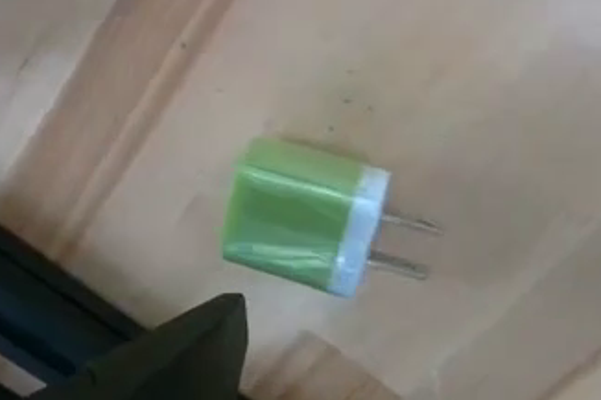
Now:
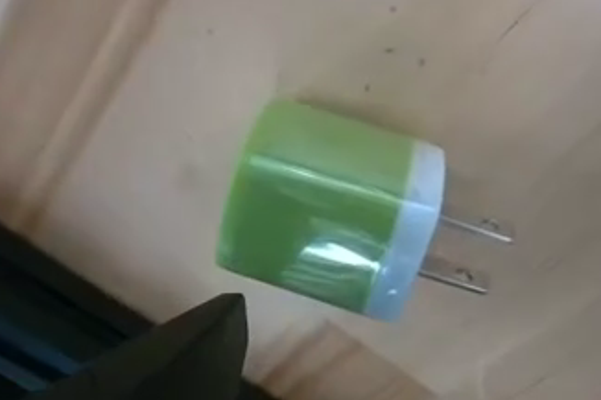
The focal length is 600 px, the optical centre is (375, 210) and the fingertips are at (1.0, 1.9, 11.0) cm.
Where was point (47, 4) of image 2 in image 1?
[99, 76]
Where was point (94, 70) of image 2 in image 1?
[130, 123]
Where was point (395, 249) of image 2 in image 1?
[349, 235]
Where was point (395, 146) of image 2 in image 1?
[350, 164]
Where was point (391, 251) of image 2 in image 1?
[347, 237]
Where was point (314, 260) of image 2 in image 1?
[289, 246]
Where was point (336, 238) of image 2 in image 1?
[305, 227]
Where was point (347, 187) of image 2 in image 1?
[312, 188]
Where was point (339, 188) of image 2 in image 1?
[306, 189]
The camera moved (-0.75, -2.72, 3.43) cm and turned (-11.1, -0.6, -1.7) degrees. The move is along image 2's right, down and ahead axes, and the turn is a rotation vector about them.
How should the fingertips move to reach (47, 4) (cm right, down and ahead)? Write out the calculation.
Same point in image 1: (99, 76)
Lens distortion: small
With the camera's turn undone = (99, 76) rotated by (11.1, 0.6, 1.7) degrees = (95, -61)
Parallax in y = -61 - 4 = -65 px
Pixels from centre = -61 - 210 = -271 px
Depth = (focal length * move down - pixels from centre * move ahead) / parallax = (600 * (-2.72) - (-271) * 3.43) / (-65) = (-1632 - (-929.53)) / (-65) = -702.47 / (-65) = 10.8 cm
Right of the camera = (x - centre x) * depth / focal length = (47 - 375) * 10.8 / 600 = -5.9 cm
Down from the camera = (y - centre y) * depth / focal length = (4 - 210) * 10.8 / 600 = -3.7 cm
From the fingertips = (right, down, depth) - fingertips = (-5.9, -3.7, 10.8) - (1.0, 1.9, 11.0) = (-6.9, -5.6, -0.2) cm
Would the fingertips close on that exact spot? no
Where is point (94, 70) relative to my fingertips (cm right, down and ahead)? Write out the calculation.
Same point in image 1: (130, 123)
Lens distortion: small
With the camera's turn undone = (130, 123) rotated by (11.1, 0.6, 1.7) degrees = (130, -8)
Parallax in y = -8 - 70 = -78 px
Pixels from centre = -8 - 210 = -218 px
Depth = (focal length * move down - pixels from centre * move ahead) / parallax = (600 * (-2.72) - (-218) * 3.43) / (-78) = (-1632 - (-747.74)) / (-78) = -884.26 / (-78) = 11.3 cm
Right of the camera = (x - centre x) * depth / focal length = (94 - 375) * 11.3 / 600 = -5.3 cm
Down from the camera = (y - centre y) * depth / focal length = (70 - 210) * 11.3 / 600 = -2.6 cm
From the fingertips = (right, down, depth) - fingertips = (-5.3, -2.6, 11.3) - (1.0, 1.9, 11.0) = (-6.3, -4.5, 0.3) cm
Would the fingertips close on that exact spot? no
